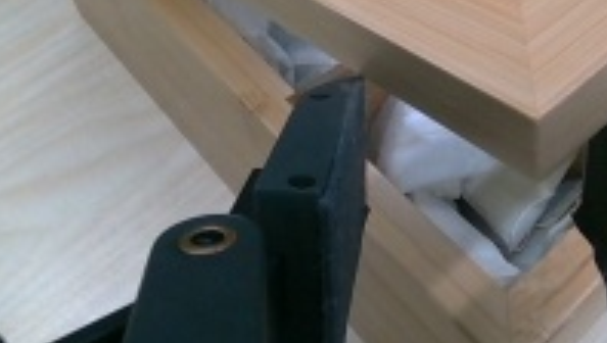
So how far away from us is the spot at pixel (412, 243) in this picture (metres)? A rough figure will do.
It's roughly 0.14 metres from the lens.
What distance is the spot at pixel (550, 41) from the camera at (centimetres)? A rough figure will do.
Approximately 8 centimetres.
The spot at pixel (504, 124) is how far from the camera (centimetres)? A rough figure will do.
That's 8 centimetres.
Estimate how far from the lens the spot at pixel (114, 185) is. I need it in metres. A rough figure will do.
I'd say 0.25 metres.
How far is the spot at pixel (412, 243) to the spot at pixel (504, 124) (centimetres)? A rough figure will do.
I'd say 7 centimetres.
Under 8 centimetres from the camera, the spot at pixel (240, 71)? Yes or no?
no
